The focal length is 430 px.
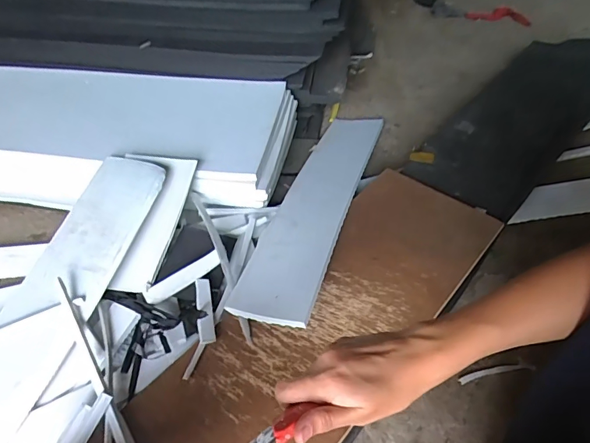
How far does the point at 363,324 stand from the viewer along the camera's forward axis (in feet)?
1.927

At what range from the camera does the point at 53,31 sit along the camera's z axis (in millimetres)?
919

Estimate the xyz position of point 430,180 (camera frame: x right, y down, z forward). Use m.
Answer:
(0.245, -0.074, 0.771)

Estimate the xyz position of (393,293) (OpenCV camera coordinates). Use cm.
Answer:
(14.3, 10.4, 62.0)

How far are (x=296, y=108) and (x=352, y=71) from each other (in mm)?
363

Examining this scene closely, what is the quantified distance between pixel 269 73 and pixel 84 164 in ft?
1.280

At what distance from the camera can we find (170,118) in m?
0.898

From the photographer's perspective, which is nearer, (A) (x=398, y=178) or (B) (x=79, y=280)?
(B) (x=79, y=280)

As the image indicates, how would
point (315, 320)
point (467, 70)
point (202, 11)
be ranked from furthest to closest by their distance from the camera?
point (467, 70) → point (202, 11) → point (315, 320)

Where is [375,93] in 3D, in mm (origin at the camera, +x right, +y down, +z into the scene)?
(202, -321, 1074)

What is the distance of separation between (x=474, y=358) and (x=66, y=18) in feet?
3.194

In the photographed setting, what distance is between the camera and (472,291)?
0.722m

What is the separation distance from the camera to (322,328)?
588 mm

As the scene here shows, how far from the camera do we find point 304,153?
932mm

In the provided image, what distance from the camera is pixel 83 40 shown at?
0.926m

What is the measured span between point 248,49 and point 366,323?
569 millimetres

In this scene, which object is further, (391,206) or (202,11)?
(202,11)

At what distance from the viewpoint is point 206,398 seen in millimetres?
535

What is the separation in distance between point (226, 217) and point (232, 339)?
0.236 metres

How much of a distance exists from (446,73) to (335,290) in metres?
0.856

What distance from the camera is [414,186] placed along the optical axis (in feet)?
2.497

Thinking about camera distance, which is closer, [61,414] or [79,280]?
[61,414]

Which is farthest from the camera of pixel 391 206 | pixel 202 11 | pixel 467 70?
pixel 467 70
